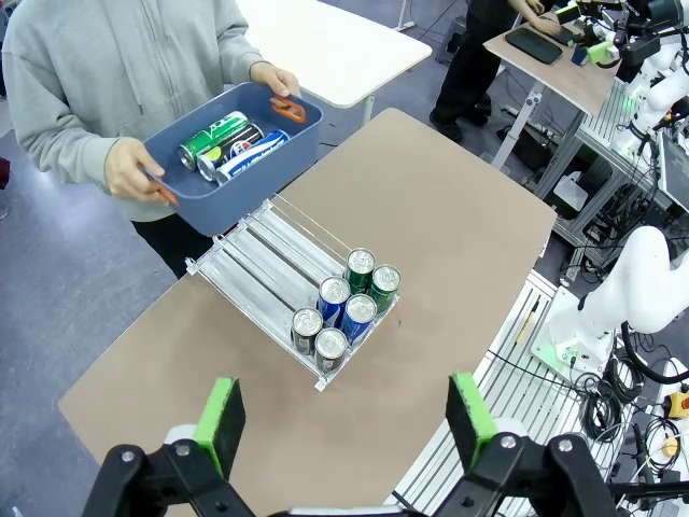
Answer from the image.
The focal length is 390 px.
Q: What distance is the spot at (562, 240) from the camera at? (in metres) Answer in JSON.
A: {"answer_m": 2.125}
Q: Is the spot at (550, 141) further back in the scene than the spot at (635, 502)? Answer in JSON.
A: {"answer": true}
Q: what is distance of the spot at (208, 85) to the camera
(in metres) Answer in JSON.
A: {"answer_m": 0.744}
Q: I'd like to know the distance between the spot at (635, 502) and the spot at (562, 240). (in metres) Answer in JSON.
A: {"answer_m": 1.737}
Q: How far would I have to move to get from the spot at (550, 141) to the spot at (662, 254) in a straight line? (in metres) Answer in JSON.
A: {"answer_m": 2.307}
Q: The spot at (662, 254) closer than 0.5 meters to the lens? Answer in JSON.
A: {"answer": false}
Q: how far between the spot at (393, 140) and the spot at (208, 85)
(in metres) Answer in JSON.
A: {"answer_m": 0.530}
